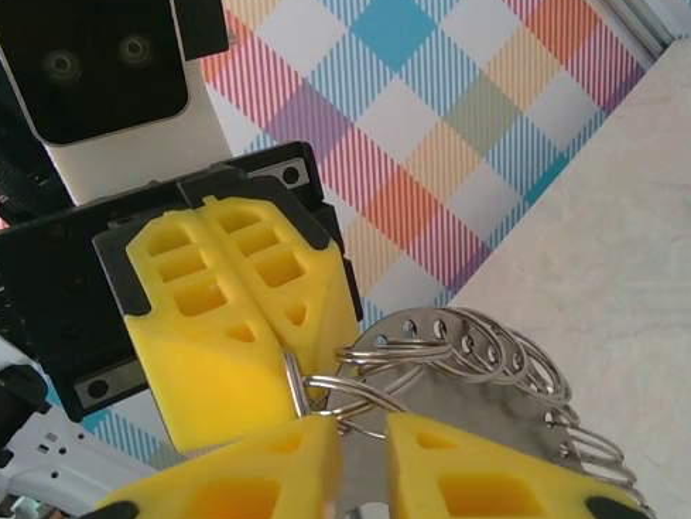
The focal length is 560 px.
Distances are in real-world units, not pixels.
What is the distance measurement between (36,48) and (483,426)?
14.3 cm

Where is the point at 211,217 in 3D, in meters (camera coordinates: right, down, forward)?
(-0.034, -0.011, 0.142)

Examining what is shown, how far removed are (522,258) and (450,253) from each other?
0.465ft

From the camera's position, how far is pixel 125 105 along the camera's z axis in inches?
5.78

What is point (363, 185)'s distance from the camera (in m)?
0.763

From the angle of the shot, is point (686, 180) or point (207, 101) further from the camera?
point (686, 180)

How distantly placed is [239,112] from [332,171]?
0.145 meters

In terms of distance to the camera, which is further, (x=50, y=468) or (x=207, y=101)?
(x=50, y=468)

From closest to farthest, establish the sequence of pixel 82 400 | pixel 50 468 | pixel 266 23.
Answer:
pixel 82 400, pixel 50 468, pixel 266 23

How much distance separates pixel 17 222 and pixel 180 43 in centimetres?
14.3

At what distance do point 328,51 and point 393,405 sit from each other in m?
0.671

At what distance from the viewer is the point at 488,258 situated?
75.3cm

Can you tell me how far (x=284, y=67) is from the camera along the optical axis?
0.706 meters

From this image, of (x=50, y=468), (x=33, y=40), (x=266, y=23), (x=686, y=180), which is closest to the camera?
(x=33, y=40)

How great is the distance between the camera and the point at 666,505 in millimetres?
367

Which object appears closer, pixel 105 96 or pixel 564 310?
pixel 105 96

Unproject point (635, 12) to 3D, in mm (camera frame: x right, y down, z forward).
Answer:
(405, -346, 752)

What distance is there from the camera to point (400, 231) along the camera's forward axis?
2.589 feet

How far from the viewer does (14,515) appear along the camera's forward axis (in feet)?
3.875

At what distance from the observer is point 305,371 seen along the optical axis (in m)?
0.108

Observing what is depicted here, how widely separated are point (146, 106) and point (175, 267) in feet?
0.167

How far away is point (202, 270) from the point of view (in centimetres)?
12.5

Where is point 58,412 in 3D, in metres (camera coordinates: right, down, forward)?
(-0.240, 0.127, 0.469)
